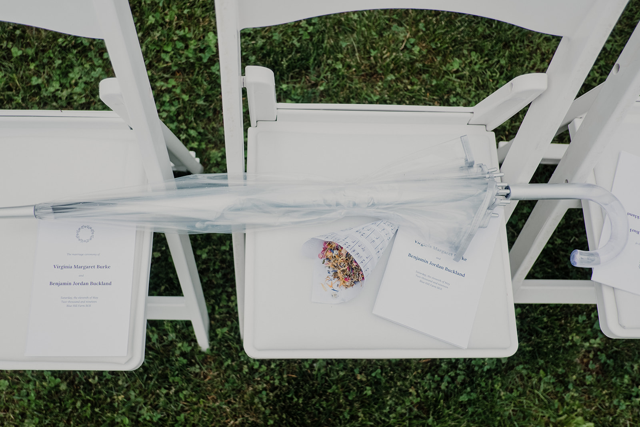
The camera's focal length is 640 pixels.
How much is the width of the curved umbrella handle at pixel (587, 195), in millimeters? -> 108 millimeters wide.
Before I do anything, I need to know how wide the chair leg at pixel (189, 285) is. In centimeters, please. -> That'd be about 3.5 centimeters.
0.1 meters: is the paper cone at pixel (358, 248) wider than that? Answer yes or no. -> no
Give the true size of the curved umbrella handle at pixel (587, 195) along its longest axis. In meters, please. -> Maybe 0.171 meters.
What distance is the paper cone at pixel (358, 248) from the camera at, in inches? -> Its depth is about 33.5 inches.
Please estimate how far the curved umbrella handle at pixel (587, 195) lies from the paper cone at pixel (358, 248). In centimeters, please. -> Straight line: 31.7 centimeters.
